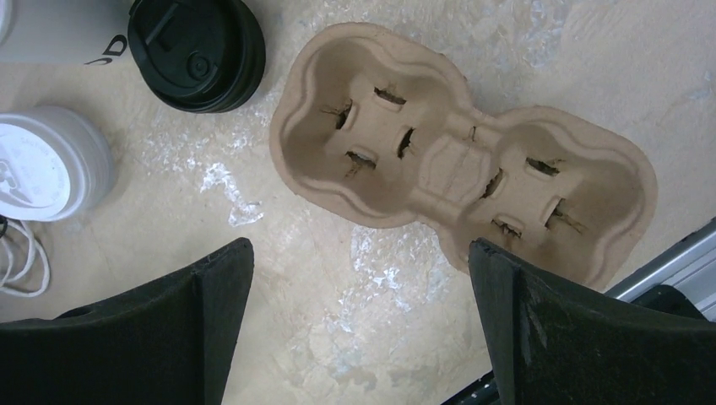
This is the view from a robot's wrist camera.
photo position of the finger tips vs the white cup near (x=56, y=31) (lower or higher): lower
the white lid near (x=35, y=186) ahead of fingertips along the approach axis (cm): 11.0
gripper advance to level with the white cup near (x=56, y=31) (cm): 13.2
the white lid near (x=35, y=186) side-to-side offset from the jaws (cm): left by 25.7
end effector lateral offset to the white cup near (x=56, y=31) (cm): left by 17.9
